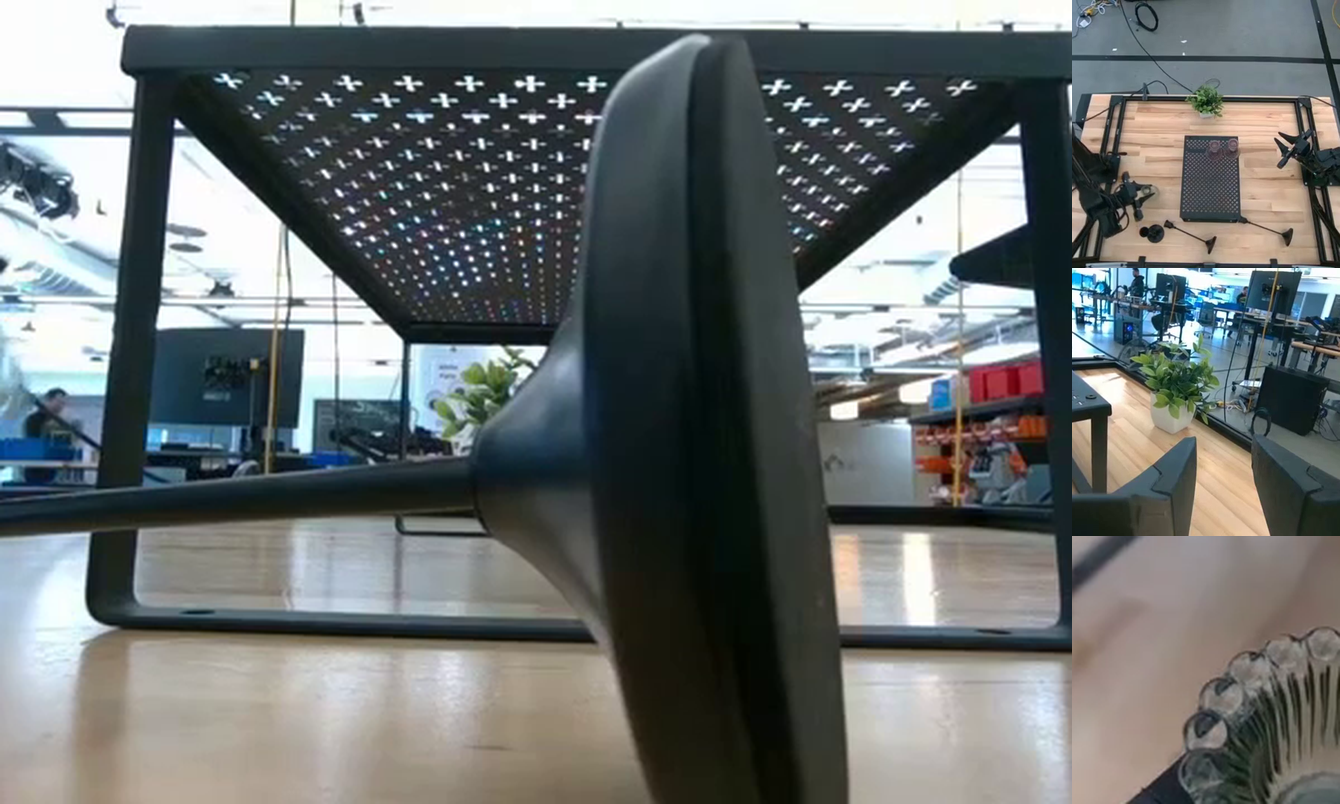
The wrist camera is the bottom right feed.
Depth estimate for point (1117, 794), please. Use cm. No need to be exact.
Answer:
24 cm.
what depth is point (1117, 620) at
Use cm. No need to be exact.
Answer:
31 cm.
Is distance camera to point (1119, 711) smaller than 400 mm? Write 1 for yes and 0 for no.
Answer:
1
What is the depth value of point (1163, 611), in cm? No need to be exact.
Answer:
31 cm.
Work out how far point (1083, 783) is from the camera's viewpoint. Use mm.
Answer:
242 mm.
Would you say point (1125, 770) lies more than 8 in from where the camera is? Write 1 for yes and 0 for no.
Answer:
1
